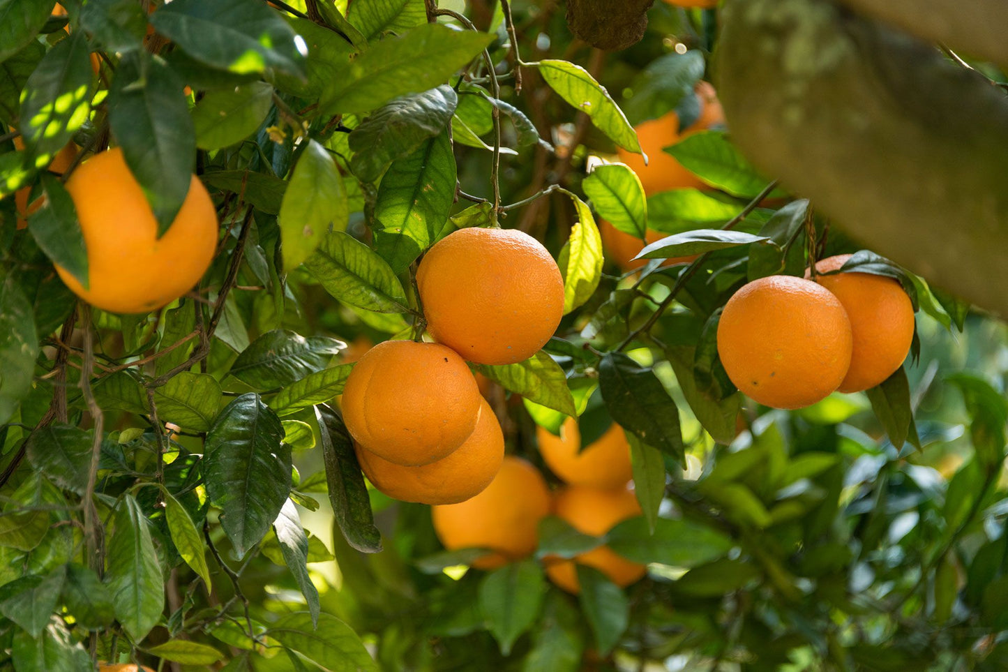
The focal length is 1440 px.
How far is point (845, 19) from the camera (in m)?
0.593
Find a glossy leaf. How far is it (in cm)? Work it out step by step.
Pixel: (247, 470)
Endpoints: (243, 555), (247, 393)
Apparent span = √((247 - 243)² + (555 - 393)²) = 162 px
Actual span ≈ 9.0 cm
Depth = focal length × actual span / apparent span = 1440 × 9.0 / 162 = 80.0 cm
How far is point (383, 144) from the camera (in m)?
0.777
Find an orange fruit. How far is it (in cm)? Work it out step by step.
Pixel: (135, 239)
Endpoints: (77, 169), (181, 294)
Apparent span = √((181 - 77)² + (294 - 169)²) = 163 px
Actual span ≈ 7.9 cm
Depth = focal length × actual span / apparent span = 1440 × 7.9 / 163 = 69.8 cm
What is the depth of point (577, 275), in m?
0.997
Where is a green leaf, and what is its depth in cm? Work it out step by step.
Pixel: (153, 132)
Endpoints: (137, 51), (167, 229)
Apparent span = √((167 - 137)² + (229 - 51)²) = 181 px
Actual span ≈ 8.5 cm
Depth = focal length × actual span / apparent span = 1440 × 8.5 / 181 = 67.6 cm
